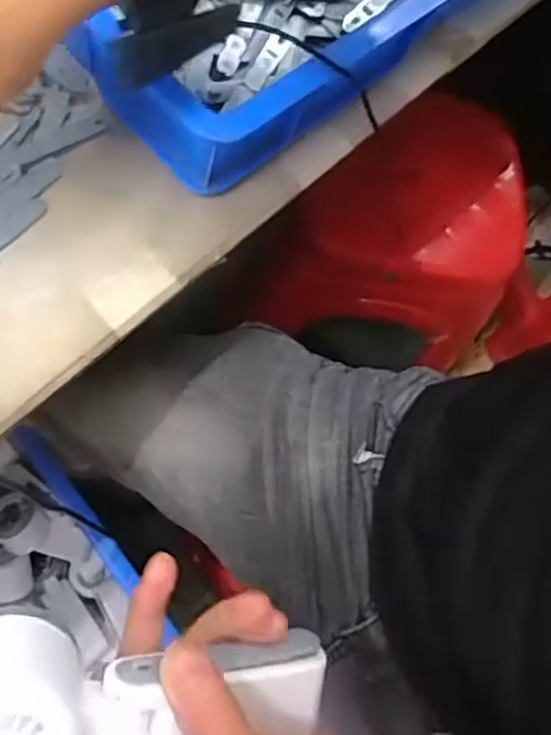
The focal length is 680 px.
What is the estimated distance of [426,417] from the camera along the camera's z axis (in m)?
0.568

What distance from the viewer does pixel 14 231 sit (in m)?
0.424

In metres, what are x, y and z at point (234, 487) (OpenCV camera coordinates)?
(-0.040, 0.091, 0.581)

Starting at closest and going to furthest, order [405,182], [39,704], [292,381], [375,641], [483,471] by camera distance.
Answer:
[39,704] → [483,471] → [375,641] → [292,381] → [405,182]

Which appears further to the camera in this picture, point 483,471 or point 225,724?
point 483,471

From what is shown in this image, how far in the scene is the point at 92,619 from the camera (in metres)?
0.838

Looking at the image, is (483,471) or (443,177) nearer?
(483,471)

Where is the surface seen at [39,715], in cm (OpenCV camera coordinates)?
(-8.8, 12.3, 25.9)

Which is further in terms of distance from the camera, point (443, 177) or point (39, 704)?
point (443, 177)

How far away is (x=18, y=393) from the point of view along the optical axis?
0.399 meters

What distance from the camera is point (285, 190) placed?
0.487 metres

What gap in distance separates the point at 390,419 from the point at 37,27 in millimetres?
405

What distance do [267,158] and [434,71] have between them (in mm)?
167

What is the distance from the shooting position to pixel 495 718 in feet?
1.380

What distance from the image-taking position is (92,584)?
33.57 inches

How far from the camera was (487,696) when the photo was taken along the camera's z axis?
0.426m

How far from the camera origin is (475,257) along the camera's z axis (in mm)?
821

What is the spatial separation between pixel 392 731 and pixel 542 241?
0.827 metres

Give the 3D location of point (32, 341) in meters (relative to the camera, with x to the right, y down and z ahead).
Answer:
(-0.153, -0.018, 0.409)

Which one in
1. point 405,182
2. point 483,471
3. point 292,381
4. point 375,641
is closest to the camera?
point 483,471

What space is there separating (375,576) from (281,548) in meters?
0.078

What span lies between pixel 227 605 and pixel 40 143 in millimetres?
316

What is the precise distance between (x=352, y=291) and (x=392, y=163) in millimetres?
171
